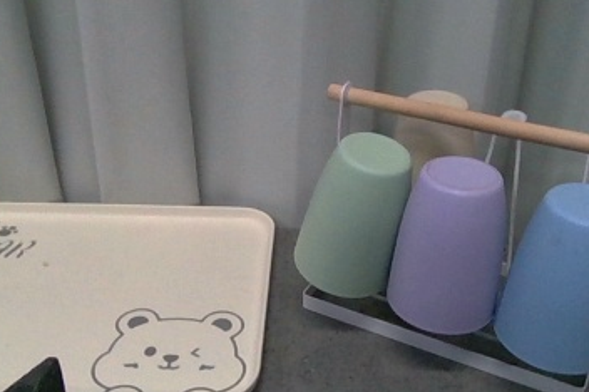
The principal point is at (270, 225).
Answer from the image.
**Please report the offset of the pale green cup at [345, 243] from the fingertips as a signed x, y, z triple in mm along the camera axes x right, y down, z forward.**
(46, -10, 382)

